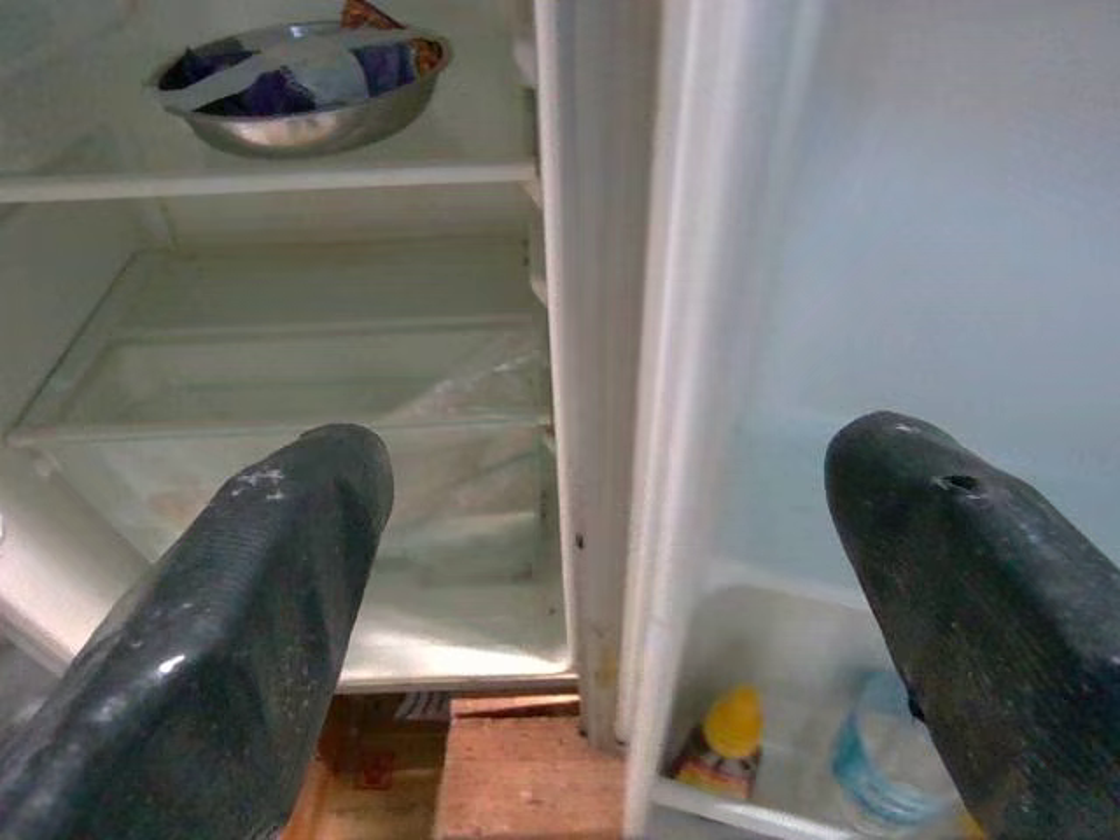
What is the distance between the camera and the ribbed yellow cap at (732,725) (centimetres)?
41 centimetres
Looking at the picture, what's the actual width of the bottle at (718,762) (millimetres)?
39 millimetres
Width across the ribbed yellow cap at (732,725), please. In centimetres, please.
3 centimetres
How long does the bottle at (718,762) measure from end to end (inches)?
2 inches
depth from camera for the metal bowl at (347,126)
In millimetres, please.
365 millimetres
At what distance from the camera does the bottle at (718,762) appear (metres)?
0.41 metres
